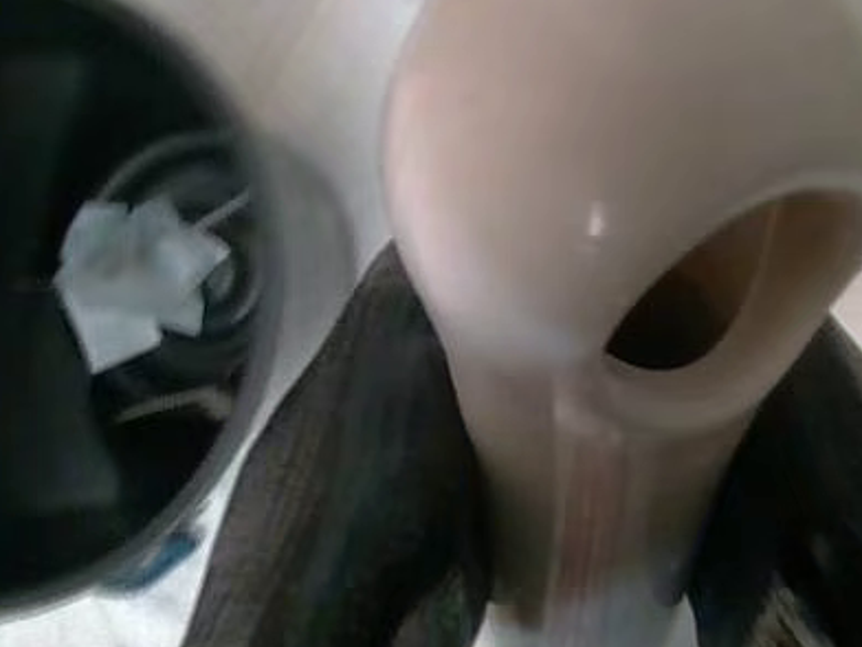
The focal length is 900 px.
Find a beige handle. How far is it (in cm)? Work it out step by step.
Pixel: (643, 161)
Endpoints: (441, 335), (860, 265)
Span in pixels = sqrt((860 - 441)^2 + (335 - 265)^2) = 425 px
True span ≈ 2.9 cm
Depth = focal length * true span / span in pixels = 900 * 2.9 / 425 = 6.1 cm
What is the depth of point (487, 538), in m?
0.068
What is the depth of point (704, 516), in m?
0.070
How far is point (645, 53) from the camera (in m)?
0.058
